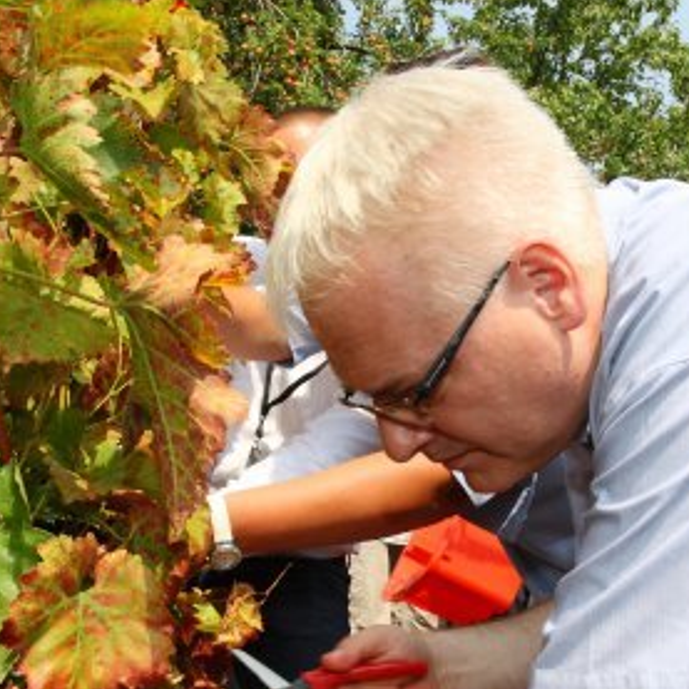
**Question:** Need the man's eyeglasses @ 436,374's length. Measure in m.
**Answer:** I'd put the man's eyeglasses @ 436,374 at 0.147 m.

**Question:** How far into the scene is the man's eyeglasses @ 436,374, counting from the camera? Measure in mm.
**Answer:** 1312 mm or so.

